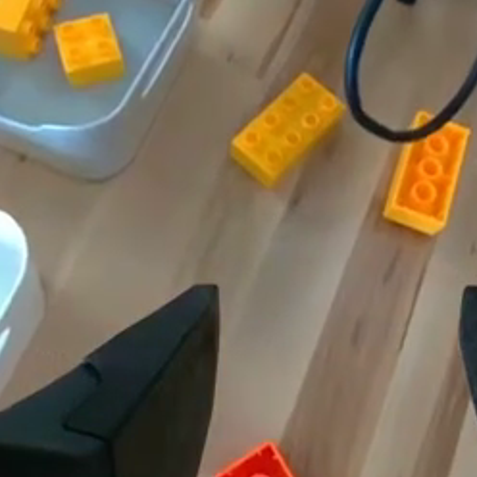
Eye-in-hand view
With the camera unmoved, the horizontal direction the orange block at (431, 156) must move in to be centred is left.
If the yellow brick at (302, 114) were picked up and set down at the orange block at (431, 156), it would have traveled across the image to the right.
